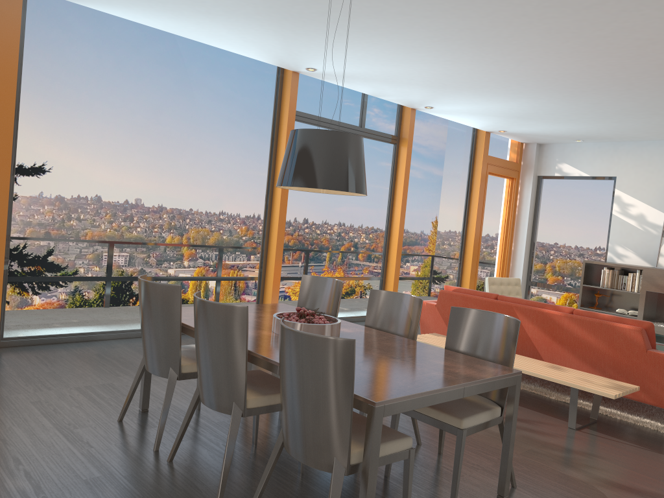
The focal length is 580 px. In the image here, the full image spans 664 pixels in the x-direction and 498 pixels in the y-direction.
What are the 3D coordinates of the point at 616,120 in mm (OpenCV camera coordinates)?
(3897, -1692, 7864)

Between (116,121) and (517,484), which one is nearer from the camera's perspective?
(517,484)

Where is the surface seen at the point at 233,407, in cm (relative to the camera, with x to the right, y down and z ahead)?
(-50, 84, 294)

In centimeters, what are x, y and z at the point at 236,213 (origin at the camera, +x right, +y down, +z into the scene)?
(-112, -36, 676)

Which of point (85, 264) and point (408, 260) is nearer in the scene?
point (85, 264)

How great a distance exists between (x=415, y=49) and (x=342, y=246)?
3.13 m

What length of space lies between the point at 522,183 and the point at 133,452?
29.3 ft

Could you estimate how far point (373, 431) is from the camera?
2354 mm

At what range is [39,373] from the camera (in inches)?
179

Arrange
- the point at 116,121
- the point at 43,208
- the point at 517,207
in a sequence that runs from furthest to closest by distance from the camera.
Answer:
the point at 517,207 > the point at 116,121 > the point at 43,208

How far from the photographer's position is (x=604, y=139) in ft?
30.7

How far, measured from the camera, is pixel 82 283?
564cm

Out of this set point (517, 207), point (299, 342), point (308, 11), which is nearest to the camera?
point (299, 342)

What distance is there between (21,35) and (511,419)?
5016 mm

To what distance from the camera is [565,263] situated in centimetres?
1014

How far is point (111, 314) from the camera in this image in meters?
5.87

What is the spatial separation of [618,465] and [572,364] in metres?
1.37

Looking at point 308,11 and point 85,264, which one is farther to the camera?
point 85,264

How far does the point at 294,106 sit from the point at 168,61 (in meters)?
1.57

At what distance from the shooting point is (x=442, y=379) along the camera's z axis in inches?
110

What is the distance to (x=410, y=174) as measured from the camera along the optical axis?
8792mm

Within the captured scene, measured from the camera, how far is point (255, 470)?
3.21m

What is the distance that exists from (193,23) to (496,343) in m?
4.03
